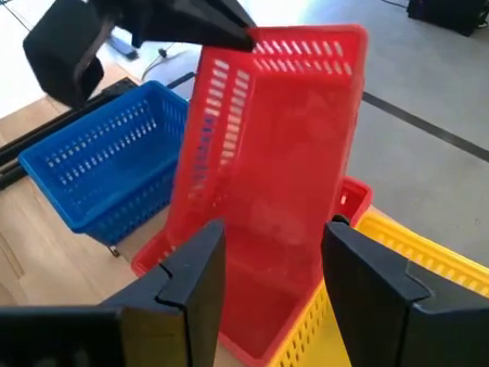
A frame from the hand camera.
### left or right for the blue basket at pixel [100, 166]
left

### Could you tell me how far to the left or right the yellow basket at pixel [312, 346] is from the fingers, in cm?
6.6 cm to the right

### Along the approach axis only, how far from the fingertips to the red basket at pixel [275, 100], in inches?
about 9.0 in

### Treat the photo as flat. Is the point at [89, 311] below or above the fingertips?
below

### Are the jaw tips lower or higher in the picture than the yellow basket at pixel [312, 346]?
higher

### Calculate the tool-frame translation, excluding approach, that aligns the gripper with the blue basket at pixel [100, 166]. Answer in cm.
16.7 cm to the left, 7.3 cm down

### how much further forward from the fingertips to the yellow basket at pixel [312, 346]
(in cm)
about 19.7 cm

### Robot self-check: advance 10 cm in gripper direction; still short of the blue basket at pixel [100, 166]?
yes

